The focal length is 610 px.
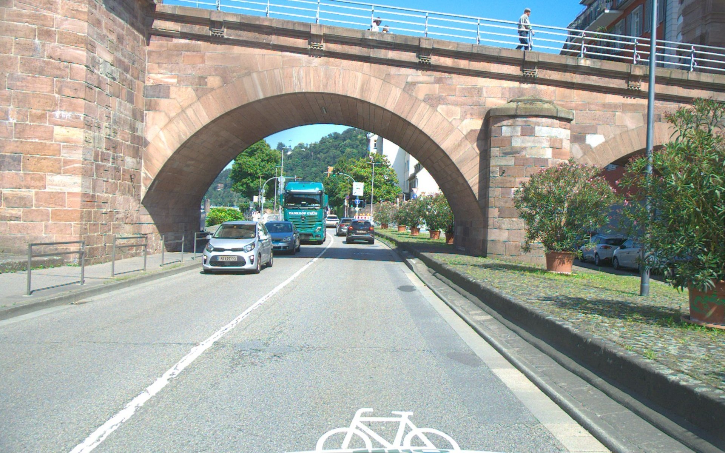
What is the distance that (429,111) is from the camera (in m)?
20.7

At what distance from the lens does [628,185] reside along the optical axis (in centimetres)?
779

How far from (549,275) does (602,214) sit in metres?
2.73

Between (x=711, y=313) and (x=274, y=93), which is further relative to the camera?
(x=274, y=93)

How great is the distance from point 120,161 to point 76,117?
9.06ft

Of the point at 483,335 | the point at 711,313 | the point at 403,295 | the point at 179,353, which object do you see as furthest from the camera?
the point at 403,295

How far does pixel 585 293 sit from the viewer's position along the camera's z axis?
1074 centimetres

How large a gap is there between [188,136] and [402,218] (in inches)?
1099

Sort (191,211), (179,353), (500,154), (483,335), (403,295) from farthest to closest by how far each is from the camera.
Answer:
(191,211) → (500,154) → (403,295) → (483,335) → (179,353)

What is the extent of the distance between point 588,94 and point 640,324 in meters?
15.2

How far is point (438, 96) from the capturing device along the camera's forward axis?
20725mm

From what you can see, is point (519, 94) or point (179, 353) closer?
point (179, 353)

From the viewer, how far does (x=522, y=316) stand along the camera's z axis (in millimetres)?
8574

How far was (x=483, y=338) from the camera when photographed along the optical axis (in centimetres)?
830

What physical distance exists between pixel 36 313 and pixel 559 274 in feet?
37.8

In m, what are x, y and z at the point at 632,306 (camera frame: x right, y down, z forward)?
(4.02, 1.21, 9.30)

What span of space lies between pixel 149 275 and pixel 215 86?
7738 millimetres

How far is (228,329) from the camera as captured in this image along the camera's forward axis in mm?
8486

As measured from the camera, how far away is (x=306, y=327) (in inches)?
351

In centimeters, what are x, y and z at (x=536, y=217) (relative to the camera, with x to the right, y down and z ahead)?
(439, -14, 1589)

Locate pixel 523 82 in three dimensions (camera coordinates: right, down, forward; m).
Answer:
(5.29, -4.57, 20.74)

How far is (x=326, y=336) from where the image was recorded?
826 cm

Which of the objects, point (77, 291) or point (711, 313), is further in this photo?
point (77, 291)
